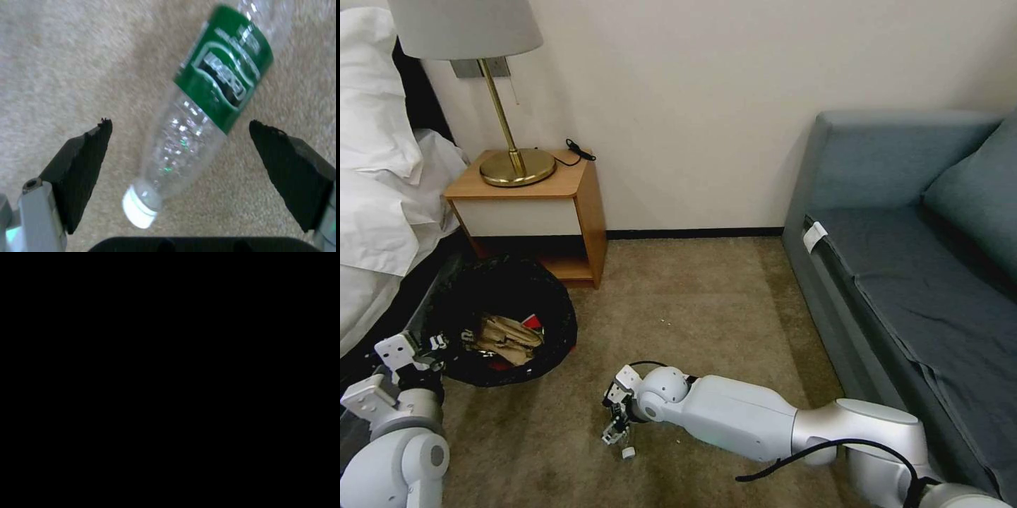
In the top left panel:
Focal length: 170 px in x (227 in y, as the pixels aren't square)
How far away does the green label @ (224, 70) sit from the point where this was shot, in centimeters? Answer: 11.2 centimeters
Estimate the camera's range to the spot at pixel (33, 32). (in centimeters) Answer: 19.8 centimeters
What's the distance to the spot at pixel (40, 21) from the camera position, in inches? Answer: 7.8 inches
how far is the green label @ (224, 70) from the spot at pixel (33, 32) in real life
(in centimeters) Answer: 22.0 centimeters
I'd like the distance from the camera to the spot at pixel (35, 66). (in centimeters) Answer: 19.9 centimeters
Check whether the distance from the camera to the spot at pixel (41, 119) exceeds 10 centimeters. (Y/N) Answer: Y
